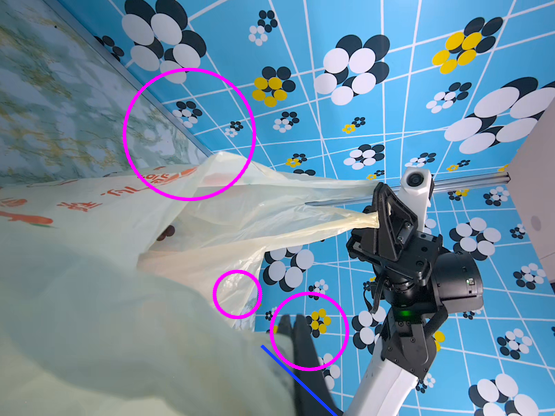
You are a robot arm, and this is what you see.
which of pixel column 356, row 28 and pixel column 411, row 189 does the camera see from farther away pixel column 356, row 28
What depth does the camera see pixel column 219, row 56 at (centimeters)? 49.3 cm
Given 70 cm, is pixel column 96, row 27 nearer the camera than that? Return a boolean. true
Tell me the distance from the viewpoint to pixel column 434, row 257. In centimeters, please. 25.9 cm
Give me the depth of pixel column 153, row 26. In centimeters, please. 44.9 cm
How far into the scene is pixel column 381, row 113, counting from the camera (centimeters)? 59.6 cm
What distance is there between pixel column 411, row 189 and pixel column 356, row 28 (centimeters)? 32.4 cm
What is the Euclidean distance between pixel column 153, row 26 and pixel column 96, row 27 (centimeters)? 11.3 cm
